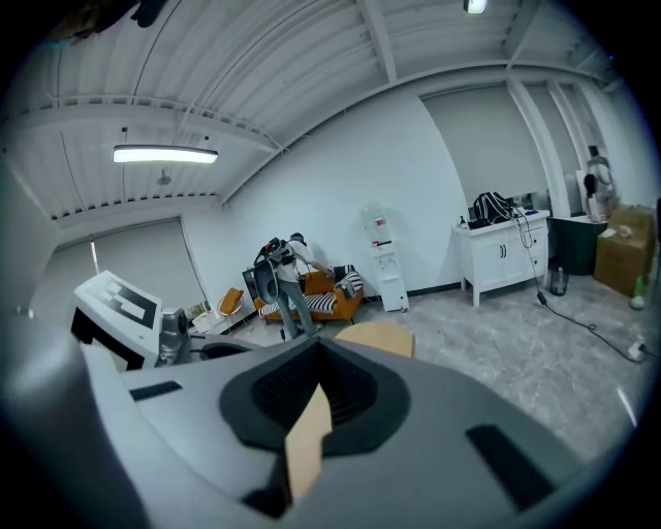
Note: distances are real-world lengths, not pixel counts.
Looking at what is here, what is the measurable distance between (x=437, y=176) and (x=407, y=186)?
1.211ft

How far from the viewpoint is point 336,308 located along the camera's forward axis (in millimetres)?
1705

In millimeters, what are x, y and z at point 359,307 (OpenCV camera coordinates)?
(535, 617, 2148)

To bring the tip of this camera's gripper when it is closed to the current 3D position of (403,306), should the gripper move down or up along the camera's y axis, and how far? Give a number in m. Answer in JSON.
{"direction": "down", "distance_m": 0.421}

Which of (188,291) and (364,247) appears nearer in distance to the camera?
(364,247)

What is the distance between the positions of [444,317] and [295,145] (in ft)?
9.542

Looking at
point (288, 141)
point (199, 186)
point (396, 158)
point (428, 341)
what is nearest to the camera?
point (428, 341)

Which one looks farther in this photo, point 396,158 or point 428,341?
point 396,158

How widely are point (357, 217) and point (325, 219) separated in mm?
457

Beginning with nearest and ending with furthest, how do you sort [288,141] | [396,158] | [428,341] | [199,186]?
[428,341] < [396,158] < [288,141] < [199,186]

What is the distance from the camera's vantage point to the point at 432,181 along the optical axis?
4.692 feet

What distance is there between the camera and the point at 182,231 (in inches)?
92.97

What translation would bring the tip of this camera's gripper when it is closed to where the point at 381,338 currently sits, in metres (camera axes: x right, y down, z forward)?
(0.351, 0.379, 0.720)

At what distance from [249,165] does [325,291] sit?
247.5cm

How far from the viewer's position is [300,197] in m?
2.224

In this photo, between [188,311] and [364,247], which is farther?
[188,311]

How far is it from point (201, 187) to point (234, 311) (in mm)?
2364

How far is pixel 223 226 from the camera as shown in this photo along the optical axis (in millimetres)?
2978

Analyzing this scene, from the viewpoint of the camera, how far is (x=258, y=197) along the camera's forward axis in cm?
257.4

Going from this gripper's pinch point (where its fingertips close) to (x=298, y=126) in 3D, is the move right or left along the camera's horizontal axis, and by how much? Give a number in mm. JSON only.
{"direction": "left", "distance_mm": 315}

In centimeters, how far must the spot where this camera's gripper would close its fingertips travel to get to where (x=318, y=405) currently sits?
68.9

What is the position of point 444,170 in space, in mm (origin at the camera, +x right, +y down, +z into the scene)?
(1367, -1042, 1329)

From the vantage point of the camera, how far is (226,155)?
1839mm

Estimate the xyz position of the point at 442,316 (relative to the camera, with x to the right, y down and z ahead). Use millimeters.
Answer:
(1207, 528, 1299)

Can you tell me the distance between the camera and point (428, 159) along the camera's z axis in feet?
4.505

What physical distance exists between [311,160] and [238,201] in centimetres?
179.0

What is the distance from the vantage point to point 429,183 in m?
1.453
